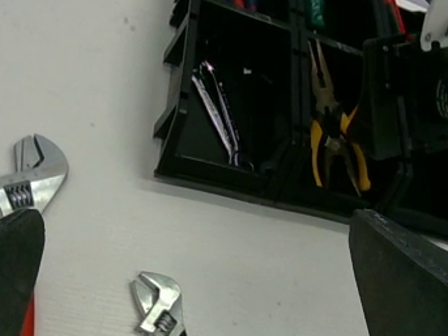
### The wrench at [157, 294], left of the hand or right of it?
left

### What's the spacing between the jaw tips and the pliers at [329, 127]?
roughly 404 millimetres

### Report the distance the wrench at [157, 294] lies ahead of the fingertips along the gripper's heading.
roughly 103 millimetres

